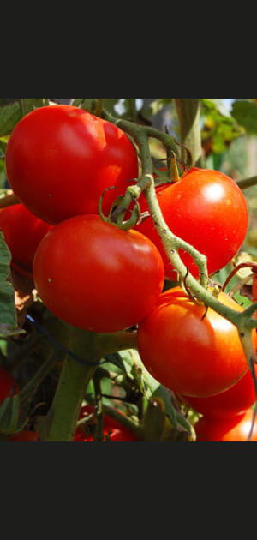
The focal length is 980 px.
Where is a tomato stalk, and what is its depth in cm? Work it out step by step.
Position in the image: (79, 380)
Edges: (45, 441), (104, 333)
Size in the image = √((104 − 45)² + (441 − 333)²) = 123 px
Real size ≈ 7.4 cm
Depth = focal length × real size / size in the image = 980 × 7.4 / 123 = 59.0 cm
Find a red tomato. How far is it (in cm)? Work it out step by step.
Position in the image: (67, 161)
Edges: (5, 159), (137, 163)
Size in the image = √((137 − 5)² + (163 − 159)²) = 132 px
Real size ≈ 6.7 cm
Depth = focal length × real size / size in the image = 980 × 6.7 / 132 = 49.7 cm
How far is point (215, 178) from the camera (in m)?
0.527
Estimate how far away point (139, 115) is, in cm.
78.0
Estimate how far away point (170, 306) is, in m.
0.483
